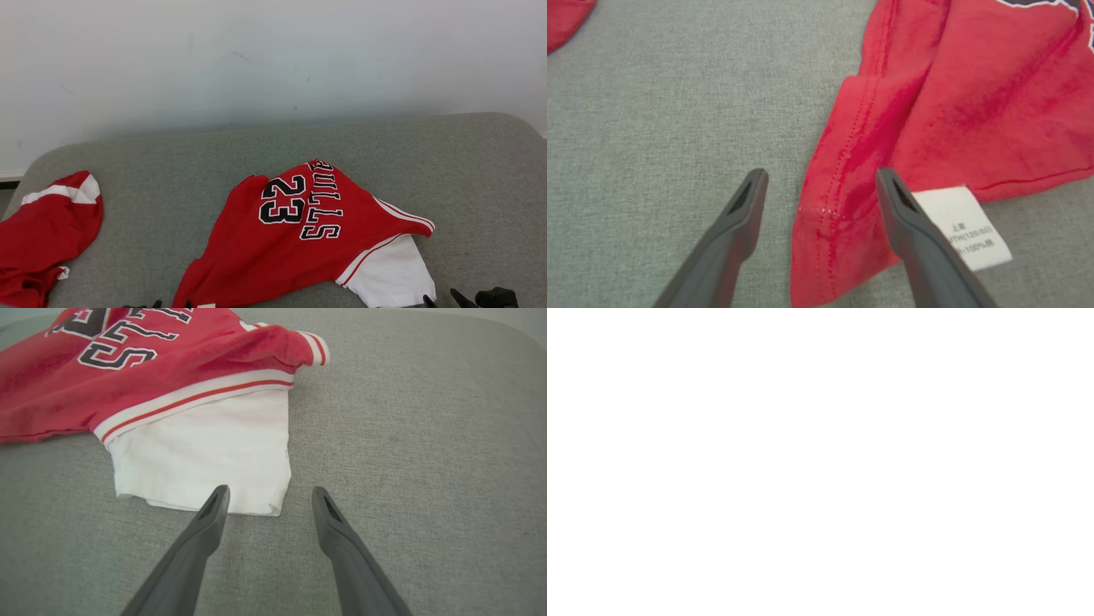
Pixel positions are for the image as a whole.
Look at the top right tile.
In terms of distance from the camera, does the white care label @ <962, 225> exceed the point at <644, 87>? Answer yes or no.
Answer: No
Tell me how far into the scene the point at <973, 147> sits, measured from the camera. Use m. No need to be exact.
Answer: Approx. 0.14 m
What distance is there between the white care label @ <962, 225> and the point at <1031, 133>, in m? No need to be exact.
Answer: Approx. 0.08 m
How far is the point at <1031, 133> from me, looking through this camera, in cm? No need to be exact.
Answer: Approx. 15 cm
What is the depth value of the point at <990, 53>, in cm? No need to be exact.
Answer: Approx. 15 cm
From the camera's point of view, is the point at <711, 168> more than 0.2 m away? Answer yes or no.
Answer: No
